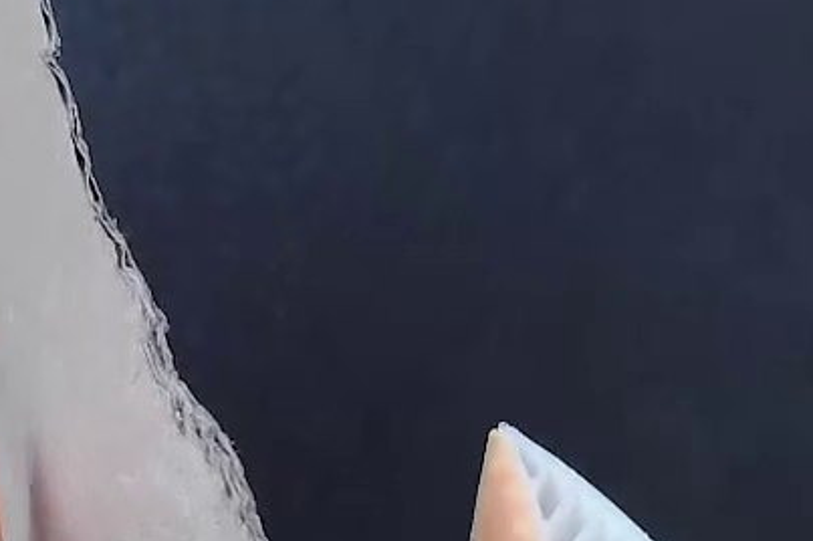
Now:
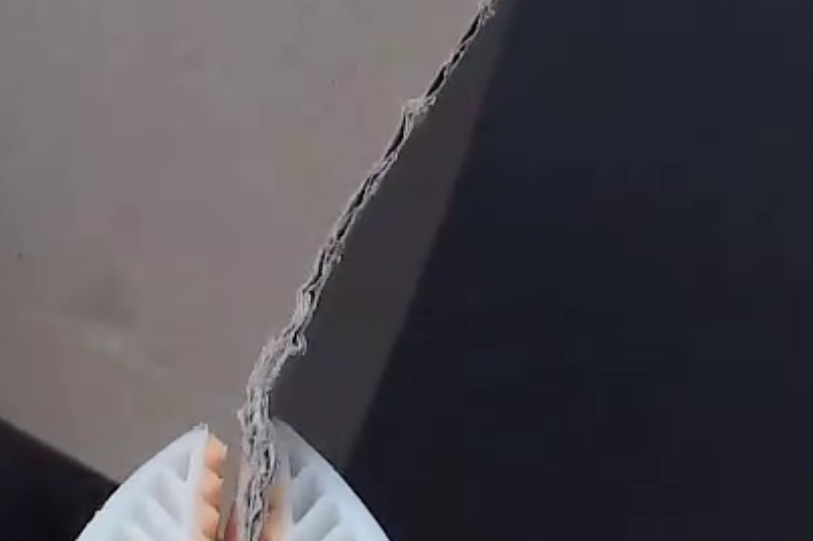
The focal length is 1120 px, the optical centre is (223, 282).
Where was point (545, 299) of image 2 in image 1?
[272, 334]
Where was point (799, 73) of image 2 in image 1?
[567, 62]
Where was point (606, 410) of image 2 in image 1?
[349, 450]
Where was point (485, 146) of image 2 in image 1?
[200, 175]
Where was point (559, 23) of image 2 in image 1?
[283, 36]
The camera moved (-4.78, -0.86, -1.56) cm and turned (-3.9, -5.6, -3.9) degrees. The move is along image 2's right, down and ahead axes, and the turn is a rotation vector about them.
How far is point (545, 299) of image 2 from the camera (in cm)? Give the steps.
Same point in image 1: (272, 334)
Lens distortion: too large to triangulate
Estimated depth ≈ 28.9 cm
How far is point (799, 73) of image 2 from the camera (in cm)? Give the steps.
Same point in image 1: (567, 62)
Lens distortion: too large to triangulate
Estimated depth ≈ 28.7 cm
